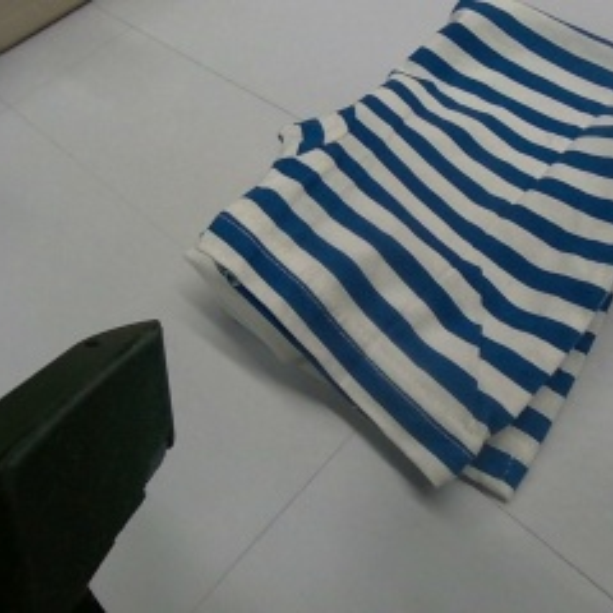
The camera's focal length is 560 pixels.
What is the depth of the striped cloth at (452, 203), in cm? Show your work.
True size ~ 13.6 cm
Edge pixels: (308, 120), (611, 295)
Apparent size = sqrt((611 - 308)**2 + (295 - 120)**2) = 350 px
Distance from the camera = focal length * true size / apparent size = 560 * 13.6 / 350 = 21.8 cm
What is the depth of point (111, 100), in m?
0.322
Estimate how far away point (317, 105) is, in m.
0.296
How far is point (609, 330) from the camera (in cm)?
20.6
